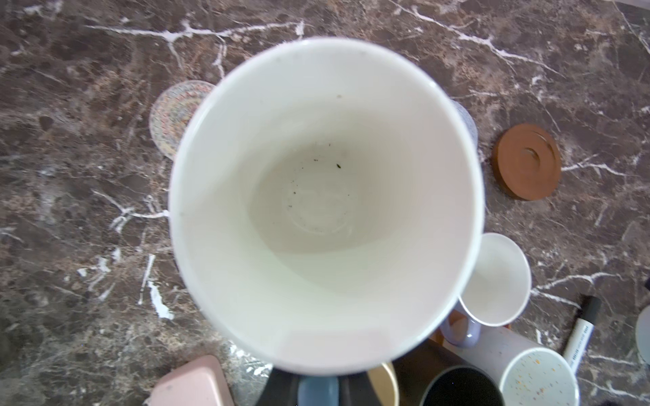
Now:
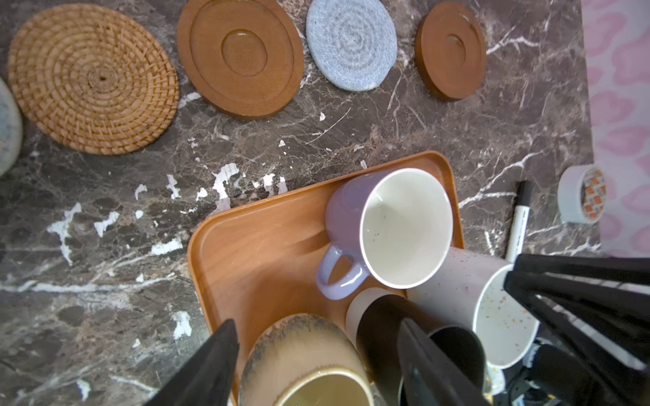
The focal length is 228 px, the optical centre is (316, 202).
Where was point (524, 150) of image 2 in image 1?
[595, 267]
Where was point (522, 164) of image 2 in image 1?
[591, 280]
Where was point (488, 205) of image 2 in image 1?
[544, 305]
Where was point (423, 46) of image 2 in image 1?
[500, 151]
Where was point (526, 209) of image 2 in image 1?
[589, 325]
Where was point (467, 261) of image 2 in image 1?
[505, 334]
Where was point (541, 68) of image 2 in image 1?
[625, 196]
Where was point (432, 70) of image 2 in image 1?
[504, 171]
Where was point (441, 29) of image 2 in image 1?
[519, 142]
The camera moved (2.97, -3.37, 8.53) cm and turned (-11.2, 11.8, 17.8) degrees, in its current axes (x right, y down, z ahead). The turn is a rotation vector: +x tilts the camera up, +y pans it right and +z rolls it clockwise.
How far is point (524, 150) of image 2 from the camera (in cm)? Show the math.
In image 1: (595, 267)
Lens distortion: small
Without the rotation = (595, 267) rotated by (11.2, -11.8, -17.8) degrees = (499, 149)
Parallax in x = 499 − 524 = -25 px
Pixels from centre = 499 − 316 = 183 px
Depth = (focal length × move right − pixels from centre × move ahead) / parallax = (228 × 2.97 − 183 × 8.53) / (-25) = (677.16 − 1560.99) / (-25) = -883.83 / (-25) = 35.4 cm
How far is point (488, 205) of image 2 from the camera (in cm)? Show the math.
In image 1: (544, 305)
Lens distortion: small, but non-square pixels can throw off triangulation
Depth by eye ≈ 33.0 cm
